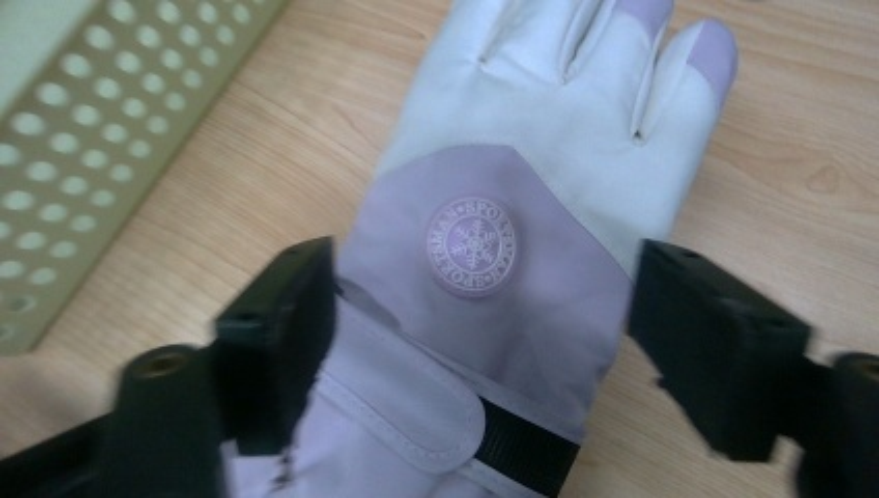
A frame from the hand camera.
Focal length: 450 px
Query: For my lab report, what is the width of the round embossed lilac badge (meters)?
Result: 0.026
Query: Depth reading at the white glove (meters)?
Result: 0.140
Query: The round embossed lilac badge — depth (meters)?
Result: 0.131
Query: Length of the straight line joining the round embossed lilac badge located at [471, 233] and the white glove located at [542, 160] (meters)?
Result: 0.034
Query: Depth reading at the pale green perforated basket (meters)?
Result: 0.197
